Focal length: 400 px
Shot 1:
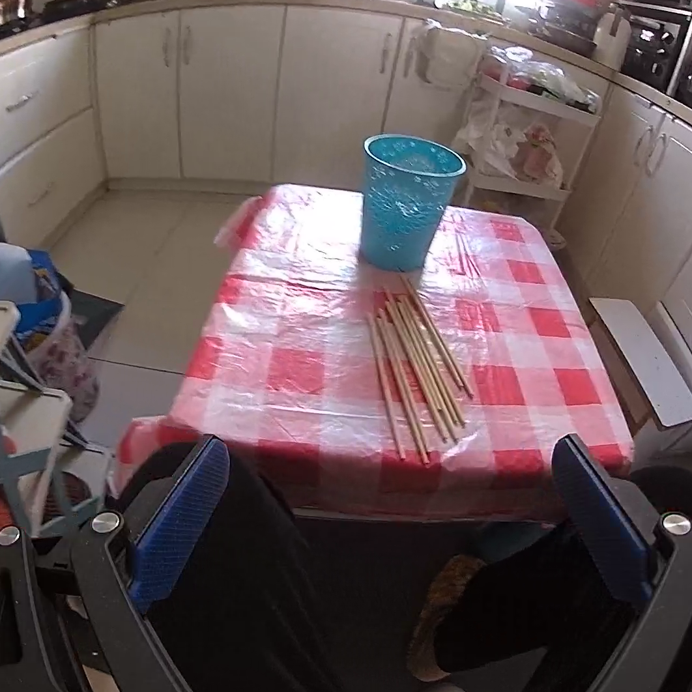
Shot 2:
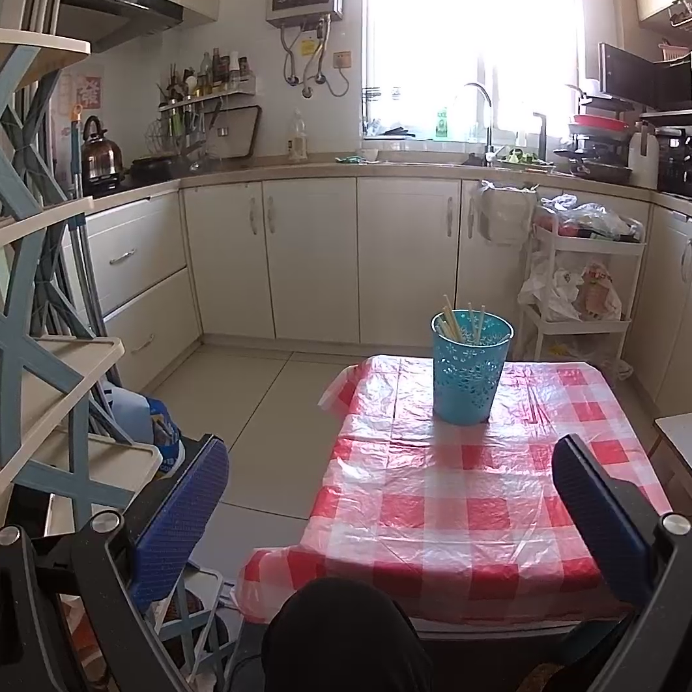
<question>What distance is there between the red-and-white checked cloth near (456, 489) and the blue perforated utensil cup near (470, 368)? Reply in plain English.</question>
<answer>I'd say 181 millimeters.</answer>
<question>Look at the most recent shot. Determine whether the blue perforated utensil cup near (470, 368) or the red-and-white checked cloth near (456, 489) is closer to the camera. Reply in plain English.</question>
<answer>The red-and-white checked cloth is nearer.</answer>
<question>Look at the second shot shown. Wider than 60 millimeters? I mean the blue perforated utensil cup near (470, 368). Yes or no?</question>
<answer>yes</answer>
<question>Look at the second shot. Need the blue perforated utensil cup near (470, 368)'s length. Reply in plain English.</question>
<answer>Approximately 200 millimeters.</answer>
